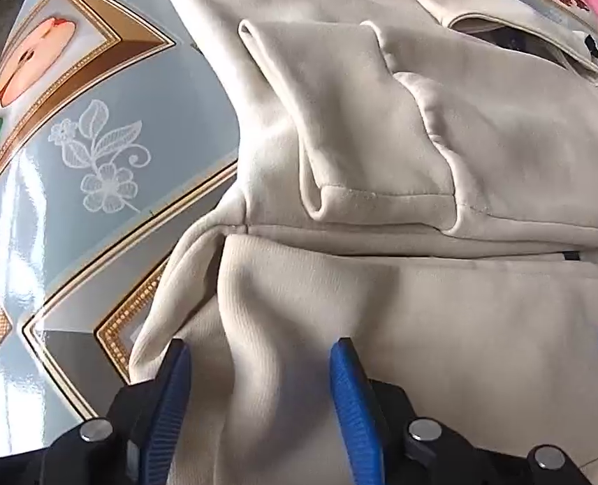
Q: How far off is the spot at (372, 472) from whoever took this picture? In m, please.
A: 0.073 m
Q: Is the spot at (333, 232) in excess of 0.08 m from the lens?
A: Yes
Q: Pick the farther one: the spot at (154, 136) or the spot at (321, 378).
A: The spot at (154, 136)
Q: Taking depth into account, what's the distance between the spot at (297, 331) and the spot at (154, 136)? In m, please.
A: 0.099 m
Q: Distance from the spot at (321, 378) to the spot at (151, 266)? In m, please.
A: 0.067 m
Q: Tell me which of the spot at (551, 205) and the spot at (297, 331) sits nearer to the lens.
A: The spot at (297, 331)
